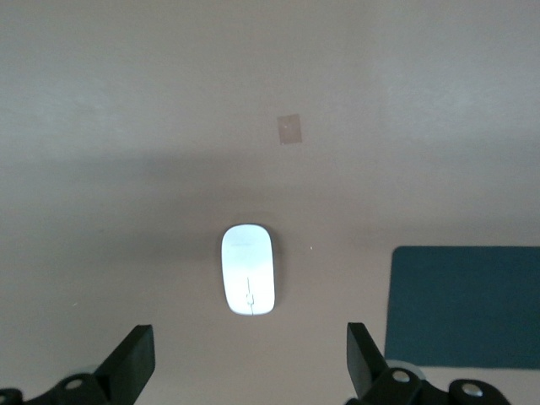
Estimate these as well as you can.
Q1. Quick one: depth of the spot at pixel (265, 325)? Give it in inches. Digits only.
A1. 16.1

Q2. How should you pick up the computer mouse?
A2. Gently, gripping it by its long sides.

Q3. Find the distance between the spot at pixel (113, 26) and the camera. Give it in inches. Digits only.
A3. 13.2

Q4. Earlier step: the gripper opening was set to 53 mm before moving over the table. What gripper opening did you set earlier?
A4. I set the gripper opening to 53 mm.

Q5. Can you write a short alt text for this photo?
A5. A white computer mouse and a dark mat lie on a plain, pale surface below a robot gripper.

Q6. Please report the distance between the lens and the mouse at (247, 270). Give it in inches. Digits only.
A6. 14.8

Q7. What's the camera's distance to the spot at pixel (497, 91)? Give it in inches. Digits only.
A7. 13.1

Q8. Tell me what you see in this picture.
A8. I see a white computer mouse on a pale surface, a dark teal mat at the right edge, a small tan square farther up, and my two black gripper fingers at the bottom.

